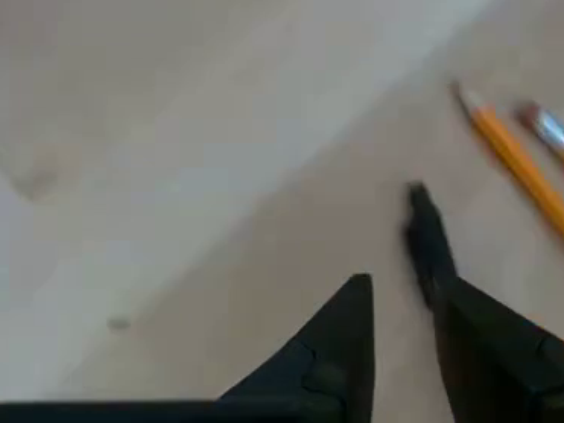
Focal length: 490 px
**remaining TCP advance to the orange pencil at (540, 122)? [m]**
It's 0.079 m.

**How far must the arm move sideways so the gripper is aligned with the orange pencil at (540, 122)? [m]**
0.057 m right.

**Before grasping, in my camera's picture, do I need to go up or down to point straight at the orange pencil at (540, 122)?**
The gripper should go up.

